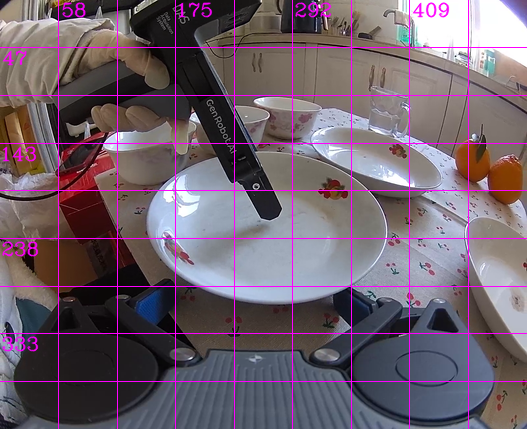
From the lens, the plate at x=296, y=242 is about 19.1 centimetres away.
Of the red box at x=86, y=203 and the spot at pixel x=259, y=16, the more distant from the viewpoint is the spot at pixel x=259, y=16.
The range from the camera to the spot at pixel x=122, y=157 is 21.5 centimetres.
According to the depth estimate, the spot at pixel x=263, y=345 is 12.7 centimetres from the camera.
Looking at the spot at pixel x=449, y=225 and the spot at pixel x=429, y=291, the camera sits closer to the spot at pixel x=429, y=291.
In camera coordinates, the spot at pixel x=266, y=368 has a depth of 5.2 centimetres.
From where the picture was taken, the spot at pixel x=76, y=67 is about 12.6 centimetres away.
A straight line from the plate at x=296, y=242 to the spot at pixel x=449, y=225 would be 19.5 centimetres long.
